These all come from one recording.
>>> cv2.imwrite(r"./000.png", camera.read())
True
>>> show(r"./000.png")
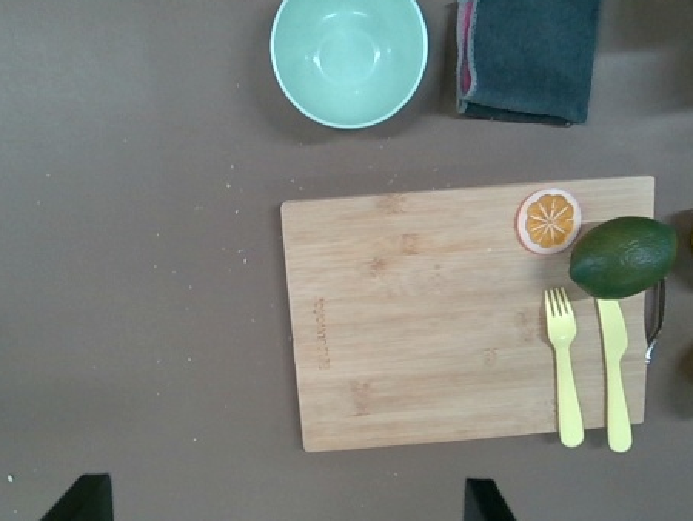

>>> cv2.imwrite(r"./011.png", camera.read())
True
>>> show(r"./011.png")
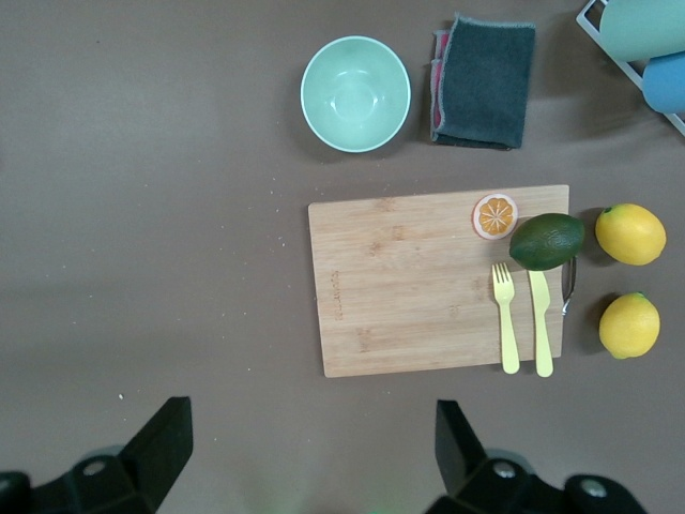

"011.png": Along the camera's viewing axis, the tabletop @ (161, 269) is 54.6 cm out.
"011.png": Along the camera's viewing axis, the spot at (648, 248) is 49.2 cm out.
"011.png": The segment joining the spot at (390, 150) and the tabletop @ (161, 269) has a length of 33.6 cm.
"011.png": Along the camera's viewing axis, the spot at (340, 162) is 52.0 cm out.
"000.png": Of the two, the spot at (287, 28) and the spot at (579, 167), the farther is the spot at (579, 167).
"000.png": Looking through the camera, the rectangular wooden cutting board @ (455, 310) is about 54.5 cm away.
